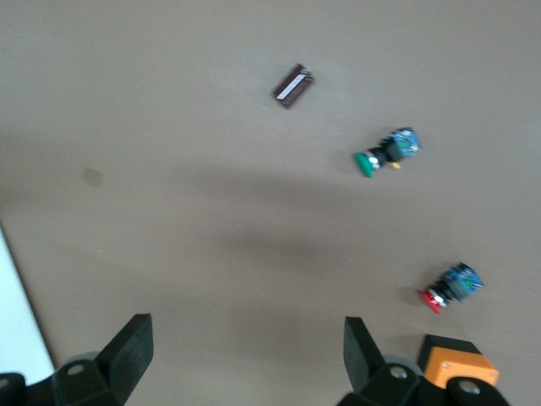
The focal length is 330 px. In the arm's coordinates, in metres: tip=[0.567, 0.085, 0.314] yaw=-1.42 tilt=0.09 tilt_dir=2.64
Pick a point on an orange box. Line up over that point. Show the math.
Orange box: at (456, 369)
Going straight down, the gripper lands at: (275, 203)
Gap right in the picture ≈ 0.251 m
Gap up in the picture ≈ -0.223 m
Picture right, in the arm's axes = (cos(yaw), sin(yaw)) = (cos(-1.42), sin(-1.42)) = (0.150, -0.989)
Picture up, in the arm's axes = (-sin(yaw), cos(yaw)) = (0.989, 0.150)
Move = gap right × picture right + gap up × picture up = 0.251 × (0.150, -0.989) + (-0.223) × (0.989, 0.150) = (-0.183, -0.282) m
New position = tip + move = (0.567, 0.085) + (-0.183, -0.282) = (0.384, -0.197) m
Distance to move = √((-0.183)² + (-0.282)²) = 0.336 m
Lined up to begin with (within 0.02 m)? 0.336 ≥ 0.02, so no
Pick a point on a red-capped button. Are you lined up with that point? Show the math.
Red-capped button: at (448, 288)
Going straight down, the gripper lands at: (275, 203)
Gap right in the picture ≈ 0.249 m
Gap up in the picture ≈ -0.120 m
Picture right, in the arm's axes = (cos(yaw), sin(yaw)) = (cos(-1.42), sin(-1.42)) = (0.150, -0.989)
Picture up, in the arm's axes = (-sin(yaw), cos(yaw)) = (0.989, 0.150)
Move = gap right × picture right + gap up × picture up = 0.249 × (0.150, -0.989) + (-0.120) × (0.989, 0.150) = (-0.081, -0.264) m
New position = tip + move = (0.567, 0.085) + (-0.081, -0.264) = (0.486, -0.179) m
Distance to move = √((-0.081)² + (-0.264)²) = 0.276 m
Lined up (within 0.02 m)? 0.276 ≥ 0.02, so no
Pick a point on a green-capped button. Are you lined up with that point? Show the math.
Green-capped button: at (384, 152)
Going straight down, the gripper lands at: (275, 203)
Gap right in the picture ≈ 0.145 m
Gap up in the picture ≈ 0.073 m
Picture right, in the arm's axes = (cos(yaw), sin(yaw)) = (cos(-1.42), sin(-1.42)) = (0.150, -0.989)
Picture up, in the arm's axes = (-sin(yaw), cos(yaw)) = (0.989, 0.150)
Move = gap right × picture right + gap up × picture up = 0.145 × (0.150, -0.989) + 0.073 × (0.989, 0.150) = (0.094, -0.132) m
New position = tip + move = (0.567, 0.085) + (0.094, -0.132) = (0.661, -0.047) m
Distance to move = √(0.094² + (-0.132)²) = 0.162 m
Lined up (within 0.02 m)? 0.162 ≥ 0.02, so no
